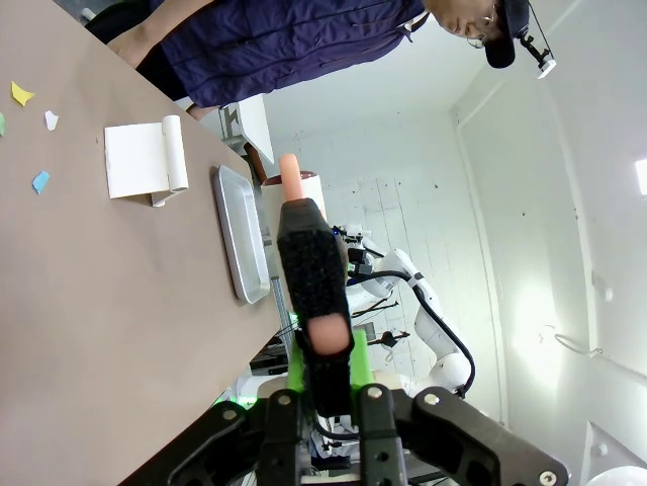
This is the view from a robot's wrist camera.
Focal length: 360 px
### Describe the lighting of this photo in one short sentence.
The scene is brightly lit, with a glare spot on the white wall or ceiling at the right.

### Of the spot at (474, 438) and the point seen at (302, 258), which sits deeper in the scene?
the point seen at (302, 258)

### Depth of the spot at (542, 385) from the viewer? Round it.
2.9 m.

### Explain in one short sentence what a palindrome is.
A palindrome is a word or phrase that reads the same forwards and backwards, such as "level".

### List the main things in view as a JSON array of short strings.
["person in a dark cap", "brown tabletop", "small coloured scraps", "white sheet with a rolled edge", "metal tray", "white robot arm", "black gripper"]

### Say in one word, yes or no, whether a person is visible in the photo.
Yes

